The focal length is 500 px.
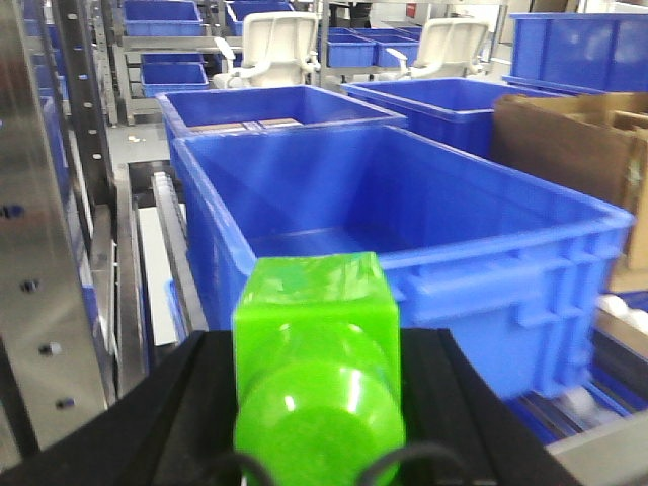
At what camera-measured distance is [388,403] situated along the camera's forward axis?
85 millimetres

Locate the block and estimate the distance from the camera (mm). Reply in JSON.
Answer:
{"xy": [315, 305], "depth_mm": 98}

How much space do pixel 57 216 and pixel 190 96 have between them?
0.85 m

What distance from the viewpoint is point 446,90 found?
50.89 inches

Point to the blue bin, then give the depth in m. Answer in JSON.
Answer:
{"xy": [506, 267], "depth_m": 0.353}

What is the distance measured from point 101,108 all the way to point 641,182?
31.69 inches

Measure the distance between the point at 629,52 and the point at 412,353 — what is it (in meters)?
1.16

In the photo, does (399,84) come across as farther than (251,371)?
Yes

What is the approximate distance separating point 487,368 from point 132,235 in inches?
20.94

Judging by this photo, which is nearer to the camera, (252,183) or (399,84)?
(252,183)

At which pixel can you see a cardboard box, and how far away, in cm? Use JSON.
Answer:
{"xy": [567, 152], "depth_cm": 65.7}

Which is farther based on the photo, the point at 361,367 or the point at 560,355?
the point at 560,355

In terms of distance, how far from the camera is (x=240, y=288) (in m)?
0.34

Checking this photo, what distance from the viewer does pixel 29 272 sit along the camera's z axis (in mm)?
288

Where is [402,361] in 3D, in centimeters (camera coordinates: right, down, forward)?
(1.9, 2.9, 10.2)

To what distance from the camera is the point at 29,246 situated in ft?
0.92

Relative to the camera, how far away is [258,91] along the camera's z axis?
3.710 ft

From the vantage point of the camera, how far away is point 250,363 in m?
0.09

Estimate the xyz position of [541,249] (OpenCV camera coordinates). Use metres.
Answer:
(0.170, 0.021, 0.371)

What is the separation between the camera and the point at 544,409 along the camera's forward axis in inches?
17.95
